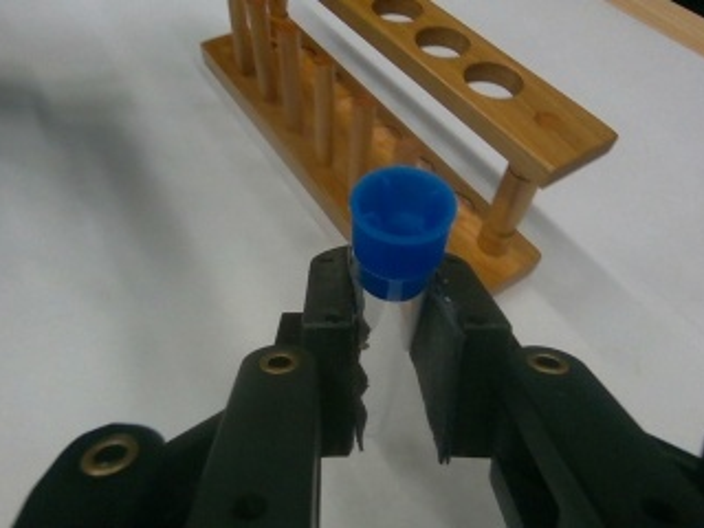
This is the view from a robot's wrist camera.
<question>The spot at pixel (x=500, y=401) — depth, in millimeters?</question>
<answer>76mm</answer>
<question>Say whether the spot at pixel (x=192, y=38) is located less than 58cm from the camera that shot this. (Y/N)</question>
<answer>Y</answer>
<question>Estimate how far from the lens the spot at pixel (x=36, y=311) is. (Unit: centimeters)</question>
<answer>20.9cm</answer>
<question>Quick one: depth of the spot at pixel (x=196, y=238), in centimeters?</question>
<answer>23.7cm</answer>
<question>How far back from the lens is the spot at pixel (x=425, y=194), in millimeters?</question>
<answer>76mm</answer>
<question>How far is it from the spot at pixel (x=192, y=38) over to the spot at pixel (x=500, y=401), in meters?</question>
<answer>0.349m</answer>
